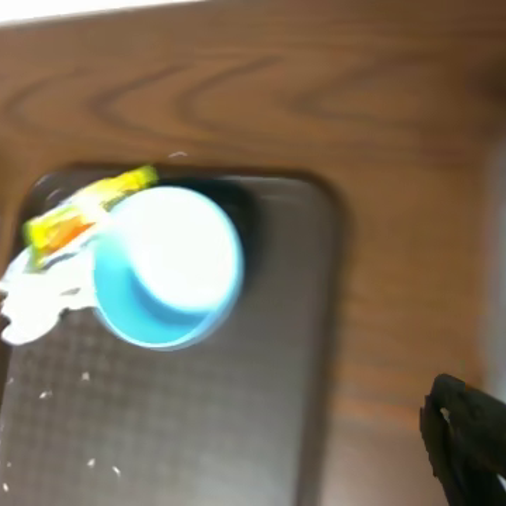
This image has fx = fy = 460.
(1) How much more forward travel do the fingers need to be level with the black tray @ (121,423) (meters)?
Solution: Close to 0.213m.
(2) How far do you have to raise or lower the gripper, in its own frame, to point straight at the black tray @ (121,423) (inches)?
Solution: The TCP, moving up or down in the end effector's frame to center on the black tray @ (121,423), needs to go 8.6in down.
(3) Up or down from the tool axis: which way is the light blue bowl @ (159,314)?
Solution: For pointing at the light blue bowl @ (159,314), the required vertical shift in the gripper's own frame is down.
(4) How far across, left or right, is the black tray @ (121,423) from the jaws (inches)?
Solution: 2.3in to the left to line up with the black tray @ (121,423).
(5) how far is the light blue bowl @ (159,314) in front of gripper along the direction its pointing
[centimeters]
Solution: 24.9cm in the pointing direction.
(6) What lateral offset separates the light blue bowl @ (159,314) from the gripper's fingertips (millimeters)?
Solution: Around 28mm to the left.
